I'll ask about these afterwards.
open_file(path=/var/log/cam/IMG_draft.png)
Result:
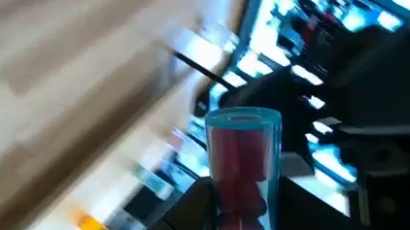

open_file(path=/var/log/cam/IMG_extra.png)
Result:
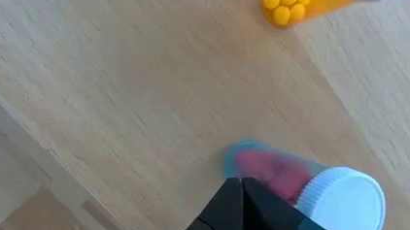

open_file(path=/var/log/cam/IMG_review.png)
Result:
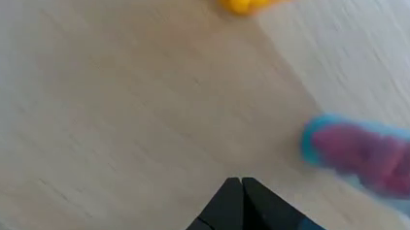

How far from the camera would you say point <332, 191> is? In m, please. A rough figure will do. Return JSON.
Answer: {"estimate_m": 0.13}
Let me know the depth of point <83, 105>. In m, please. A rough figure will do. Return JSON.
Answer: {"estimate_m": 0.11}
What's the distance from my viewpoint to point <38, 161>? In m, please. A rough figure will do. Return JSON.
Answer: {"estimate_m": 0.11}
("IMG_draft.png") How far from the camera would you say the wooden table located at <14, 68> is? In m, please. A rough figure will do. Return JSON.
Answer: {"estimate_m": 0.26}
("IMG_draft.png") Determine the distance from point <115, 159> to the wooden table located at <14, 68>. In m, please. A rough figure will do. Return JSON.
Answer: {"estimate_m": 0.19}
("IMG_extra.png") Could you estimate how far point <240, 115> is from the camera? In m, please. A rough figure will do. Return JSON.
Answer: {"estimate_m": 0.14}
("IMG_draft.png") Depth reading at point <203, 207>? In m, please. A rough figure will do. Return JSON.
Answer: {"estimate_m": 0.08}
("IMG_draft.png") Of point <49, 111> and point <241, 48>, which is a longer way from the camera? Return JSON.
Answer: {"estimate": "point <241, 48>"}
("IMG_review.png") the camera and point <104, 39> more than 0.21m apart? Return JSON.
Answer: {"estimate": false}
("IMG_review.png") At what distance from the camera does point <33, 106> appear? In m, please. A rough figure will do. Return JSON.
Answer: {"estimate_m": 0.10}
